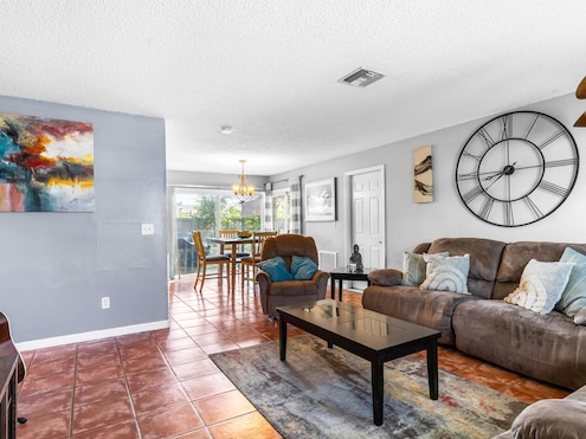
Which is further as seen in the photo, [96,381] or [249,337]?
[249,337]

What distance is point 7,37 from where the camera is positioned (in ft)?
6.99

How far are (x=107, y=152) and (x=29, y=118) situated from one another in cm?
67

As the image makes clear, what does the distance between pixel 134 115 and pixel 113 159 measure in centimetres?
52

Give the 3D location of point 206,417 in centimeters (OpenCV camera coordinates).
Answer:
(-51, 117, 203)

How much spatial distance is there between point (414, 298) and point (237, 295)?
2.92 m

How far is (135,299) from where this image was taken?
3625 millimetres

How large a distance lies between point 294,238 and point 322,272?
0.63 metres

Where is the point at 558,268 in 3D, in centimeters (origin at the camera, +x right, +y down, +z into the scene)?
(209, 39, 274)

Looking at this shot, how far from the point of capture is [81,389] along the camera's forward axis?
2.38 metres

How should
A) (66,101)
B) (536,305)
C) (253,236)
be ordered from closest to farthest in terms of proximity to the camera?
(536,305) → (66,101) → (253,236)

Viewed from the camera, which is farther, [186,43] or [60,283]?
[60,283]

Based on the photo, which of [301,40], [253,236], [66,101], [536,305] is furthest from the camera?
[253,236]

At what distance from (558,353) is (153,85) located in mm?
3590

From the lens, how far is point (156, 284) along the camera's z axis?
12.2ft

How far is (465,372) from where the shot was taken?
262cm

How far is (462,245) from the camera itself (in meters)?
3.66

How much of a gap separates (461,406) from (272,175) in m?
6.54

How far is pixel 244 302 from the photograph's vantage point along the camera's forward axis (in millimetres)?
4857

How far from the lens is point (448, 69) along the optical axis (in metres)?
2.65

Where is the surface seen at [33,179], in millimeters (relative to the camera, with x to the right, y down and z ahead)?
(-2358, -364, 3155)

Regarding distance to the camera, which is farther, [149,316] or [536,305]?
[149,316]

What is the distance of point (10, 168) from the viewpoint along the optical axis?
306 centimetres
